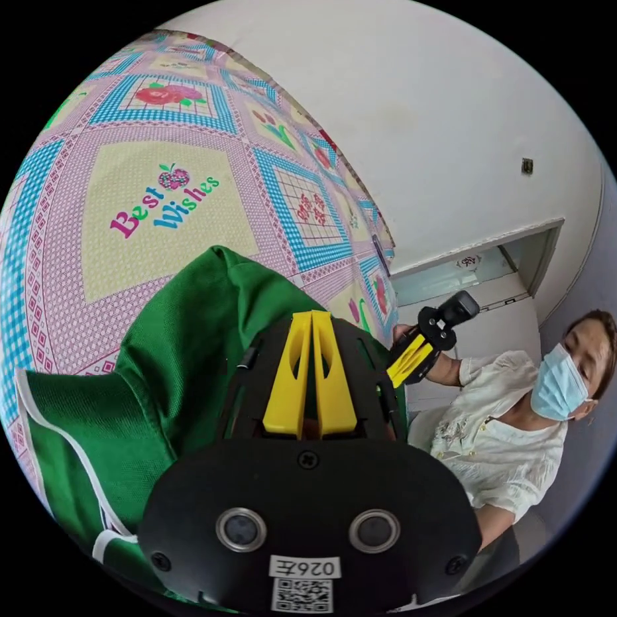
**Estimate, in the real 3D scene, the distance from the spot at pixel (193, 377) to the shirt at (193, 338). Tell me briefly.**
32 mm or so.

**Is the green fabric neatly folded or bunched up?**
Bunched up

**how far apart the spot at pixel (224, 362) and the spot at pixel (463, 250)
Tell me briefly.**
Around 1597 mm.

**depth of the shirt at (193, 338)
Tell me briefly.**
Its depth is about 136 mm.

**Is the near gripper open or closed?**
Nearly closed

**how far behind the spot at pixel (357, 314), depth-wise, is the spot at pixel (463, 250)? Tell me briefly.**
Roughly 622 mm.

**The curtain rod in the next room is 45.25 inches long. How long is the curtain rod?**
The curtain rod is 45.25 inches long.

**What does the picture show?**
A black gripper with yellow fingers is over green fabric on a colorful patterned cloth, while a person in a face mask holds another similar gripper.

